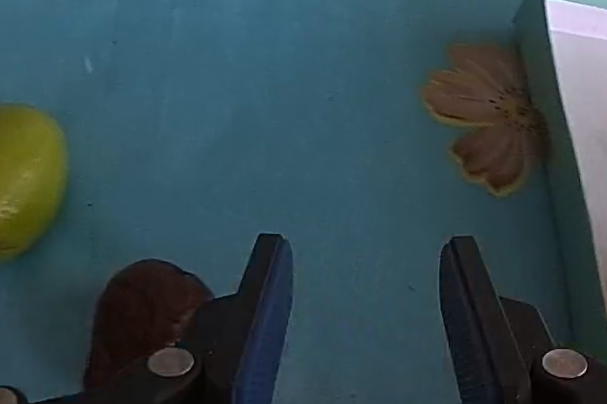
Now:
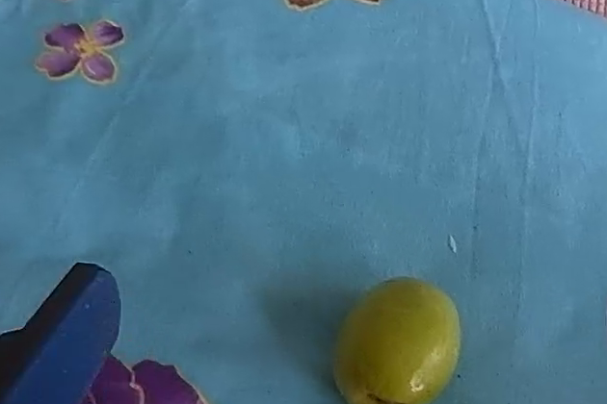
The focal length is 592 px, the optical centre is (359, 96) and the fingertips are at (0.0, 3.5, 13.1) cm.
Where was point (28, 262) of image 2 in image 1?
out of view
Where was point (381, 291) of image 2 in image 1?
out of view
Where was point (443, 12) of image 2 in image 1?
out of view
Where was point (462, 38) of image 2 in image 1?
out of view
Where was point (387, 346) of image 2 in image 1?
out of view
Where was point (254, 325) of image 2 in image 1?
out of view
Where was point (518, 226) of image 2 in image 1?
[166, 32]
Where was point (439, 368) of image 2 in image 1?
[36, 195]
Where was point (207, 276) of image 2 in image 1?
out of view
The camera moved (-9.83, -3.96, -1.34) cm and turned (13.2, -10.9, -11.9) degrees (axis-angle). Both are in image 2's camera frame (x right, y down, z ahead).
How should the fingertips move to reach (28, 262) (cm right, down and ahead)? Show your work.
Match in image 1: out of view, so can't triangulate
Depth by eye ≈ 17.6 cm
Right of the camera ≈ -11.5 cm
Down from the camera ≈ 5.7 cm
From the fingertips = (right, down, depth) - fingertips = (-11.5, 5.7, 17.6) - (0.0, 3.5, 13.1) = (-11.5, 2.2, 4.5) cm
Is that point where the fingertips would close? no
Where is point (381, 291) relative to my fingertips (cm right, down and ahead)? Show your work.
Match in image 1: out of view, so can't triangulate
Depth by eye ≈ 18.2 cm
Right of the camera ≈ 0.7 cm
Down from the camera ≈ 6.2 cm
From the fingertips = (right, down, depth) - fingertips = (0.7, 6.2, 18.2) - (0.0, 3.5, 13.1) = (0.7, 2.7, 5.1) cm
Is that point where the fingertips would close? no
